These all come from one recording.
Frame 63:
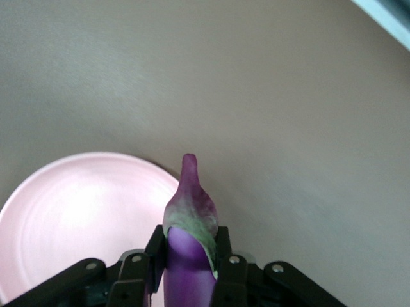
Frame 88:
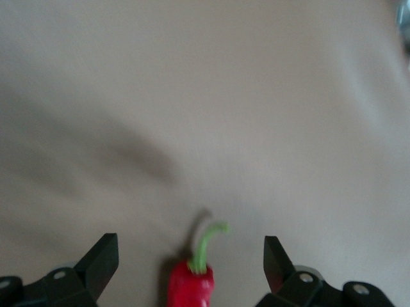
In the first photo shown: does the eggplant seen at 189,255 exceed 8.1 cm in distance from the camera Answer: yes
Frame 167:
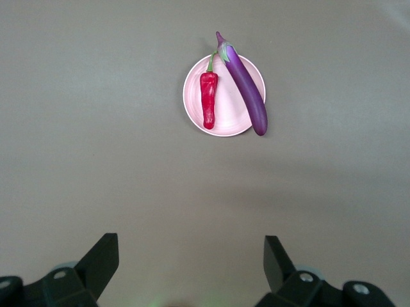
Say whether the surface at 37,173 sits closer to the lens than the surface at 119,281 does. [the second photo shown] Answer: yes
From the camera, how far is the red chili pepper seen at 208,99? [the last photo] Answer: 59.1 cm
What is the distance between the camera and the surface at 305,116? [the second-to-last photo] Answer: 25.0 cm
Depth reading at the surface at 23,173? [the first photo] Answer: 23.7 cm
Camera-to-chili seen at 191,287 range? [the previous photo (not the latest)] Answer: 21.2 cm
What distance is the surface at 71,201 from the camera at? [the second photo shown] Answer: 19.6 cm
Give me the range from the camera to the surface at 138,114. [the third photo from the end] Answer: 24.2 cm
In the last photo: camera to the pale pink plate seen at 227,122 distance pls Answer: 62.1 cm
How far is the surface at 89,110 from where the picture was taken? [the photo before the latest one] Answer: 18.9 cm
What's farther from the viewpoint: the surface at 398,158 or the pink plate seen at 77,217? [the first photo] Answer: the surface at 398,158
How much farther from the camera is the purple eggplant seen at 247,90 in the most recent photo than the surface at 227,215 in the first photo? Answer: 29.8 cm
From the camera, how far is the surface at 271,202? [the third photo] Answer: 65.6 cm
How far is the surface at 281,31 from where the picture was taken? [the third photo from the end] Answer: 24.9 cm
